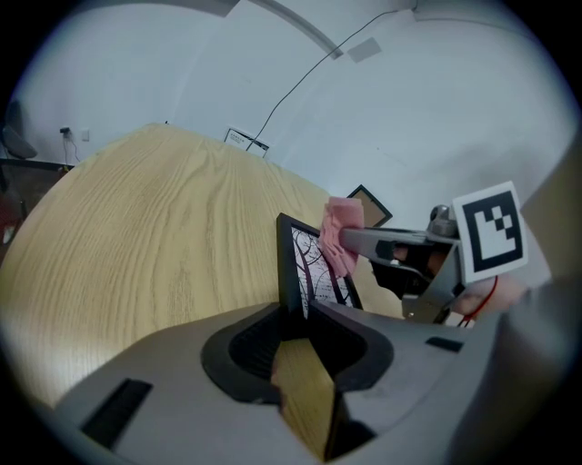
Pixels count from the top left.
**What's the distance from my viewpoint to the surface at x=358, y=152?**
roughly 44.7cm

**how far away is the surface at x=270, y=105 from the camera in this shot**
roughly 67.7cm

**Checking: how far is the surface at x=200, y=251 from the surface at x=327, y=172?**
roughly 58.0cm

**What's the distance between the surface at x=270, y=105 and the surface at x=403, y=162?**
roughly 83.0cm

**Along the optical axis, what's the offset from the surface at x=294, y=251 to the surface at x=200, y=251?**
roughly -5.1cm

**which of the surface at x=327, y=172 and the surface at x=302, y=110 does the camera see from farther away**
the surface at x=302, y=110

